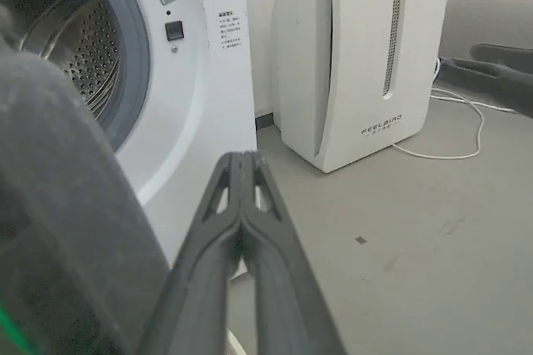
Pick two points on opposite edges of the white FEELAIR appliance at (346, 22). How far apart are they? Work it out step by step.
Physical size ≈ 41.0 cm
Opposite edges: (273, 22), (441, 22)
Size in the image = 441 - 273 = 168 px
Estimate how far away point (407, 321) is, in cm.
62.4
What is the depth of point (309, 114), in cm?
95.0
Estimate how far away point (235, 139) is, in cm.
55.9
